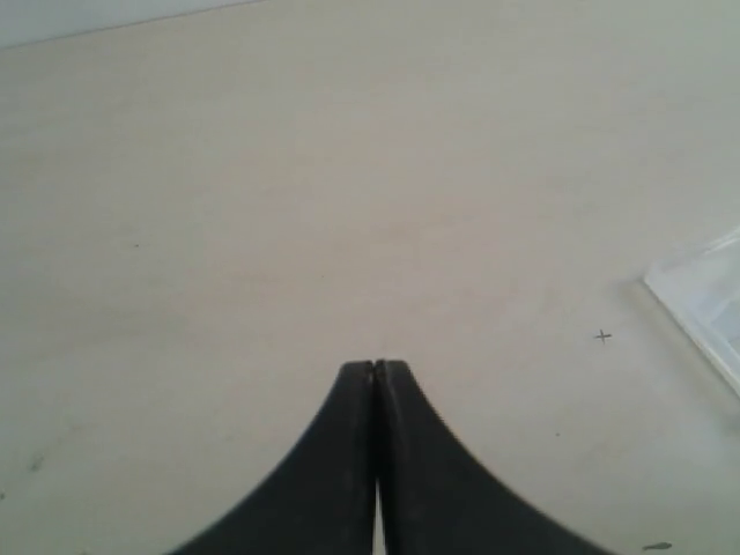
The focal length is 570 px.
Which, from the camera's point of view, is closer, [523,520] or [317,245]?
[523,520]

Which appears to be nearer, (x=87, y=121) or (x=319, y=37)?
(x=87, y=121)

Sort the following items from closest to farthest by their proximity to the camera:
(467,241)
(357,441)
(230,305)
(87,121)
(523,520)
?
(523,520) → (357,441) → (230,305) → (467,241) → (87,121)

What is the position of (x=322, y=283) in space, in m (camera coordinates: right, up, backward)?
(-0.029, -0.020, -0.355)

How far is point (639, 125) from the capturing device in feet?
1.472

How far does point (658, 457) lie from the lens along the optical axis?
300 millimetres

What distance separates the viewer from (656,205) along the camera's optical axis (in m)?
0.401

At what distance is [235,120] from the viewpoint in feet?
1.445

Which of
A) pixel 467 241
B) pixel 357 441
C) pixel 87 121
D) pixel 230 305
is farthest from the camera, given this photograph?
pixel 87 121

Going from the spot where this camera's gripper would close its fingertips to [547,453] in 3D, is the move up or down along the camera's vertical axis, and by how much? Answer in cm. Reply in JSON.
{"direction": "down", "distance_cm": 7.3}

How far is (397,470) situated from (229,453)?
9.49 inches

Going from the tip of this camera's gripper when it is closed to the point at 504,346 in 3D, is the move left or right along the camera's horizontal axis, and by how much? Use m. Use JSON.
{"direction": "right", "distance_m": 0.078}

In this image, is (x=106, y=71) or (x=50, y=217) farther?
(x=106, y=71)

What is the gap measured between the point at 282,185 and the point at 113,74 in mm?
188

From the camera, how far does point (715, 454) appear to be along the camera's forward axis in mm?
301

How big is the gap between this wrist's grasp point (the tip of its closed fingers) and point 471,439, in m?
0.201

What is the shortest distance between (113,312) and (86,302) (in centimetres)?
1.9

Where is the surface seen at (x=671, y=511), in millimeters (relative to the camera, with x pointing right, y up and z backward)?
(150, -128, -284)

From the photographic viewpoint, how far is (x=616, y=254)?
1.230ft

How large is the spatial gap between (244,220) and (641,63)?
14.39 inches

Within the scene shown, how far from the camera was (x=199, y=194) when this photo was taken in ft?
1.298

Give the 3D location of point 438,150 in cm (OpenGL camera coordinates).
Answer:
(5.3, 7.6, -42.7)

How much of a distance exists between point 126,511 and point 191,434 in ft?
0.146

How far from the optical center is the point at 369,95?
46.3 cm

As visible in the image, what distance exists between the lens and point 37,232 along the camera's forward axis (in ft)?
1.223

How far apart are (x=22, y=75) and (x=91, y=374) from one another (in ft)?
0.936

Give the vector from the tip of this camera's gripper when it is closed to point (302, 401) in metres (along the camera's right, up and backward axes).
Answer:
(-0.037, -0.050, -0.191)
